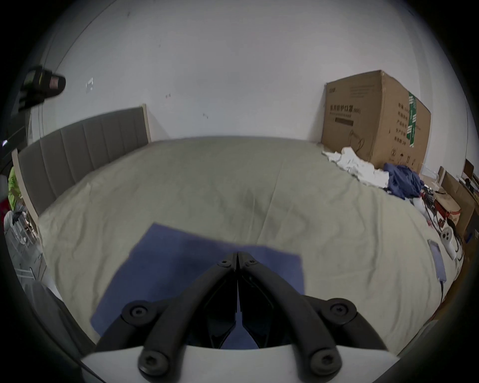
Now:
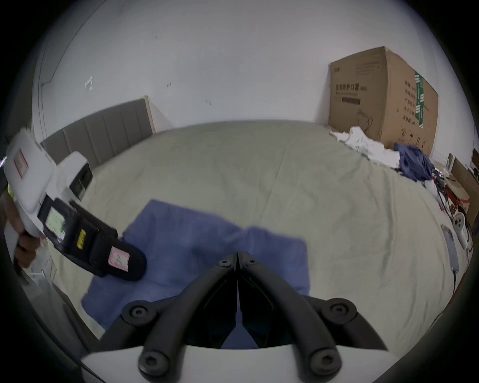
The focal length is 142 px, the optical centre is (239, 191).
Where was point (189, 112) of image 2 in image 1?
[186, 124]
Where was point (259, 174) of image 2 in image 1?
[255, 195]
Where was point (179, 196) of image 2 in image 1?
[178, 213]
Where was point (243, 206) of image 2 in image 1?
[240, 226]
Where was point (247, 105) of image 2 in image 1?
[242, 121]
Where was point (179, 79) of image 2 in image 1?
[179, 90]
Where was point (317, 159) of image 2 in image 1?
[309, 181]
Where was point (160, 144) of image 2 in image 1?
[156, 156]
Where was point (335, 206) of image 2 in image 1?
[325, 227]
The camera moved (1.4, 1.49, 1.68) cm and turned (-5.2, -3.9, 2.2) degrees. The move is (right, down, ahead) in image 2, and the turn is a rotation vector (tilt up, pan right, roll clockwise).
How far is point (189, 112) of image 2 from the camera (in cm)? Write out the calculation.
Match in image 1: (186, 124)
Lens distortion: too large to triangulate
Estimated depth ≈ 100.4 cm
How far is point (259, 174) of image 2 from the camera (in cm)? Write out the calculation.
Match in image 1: (255, 195)
Lens distortion: small
Corrected for the turn = (255, 195) rotated by (5.2, 3.9, -2.2) degrees = (265, 181)
Shift in y = 181 - 174 = 7 px, too small to triangulate
Estimated depth ≈ 30.4 cm
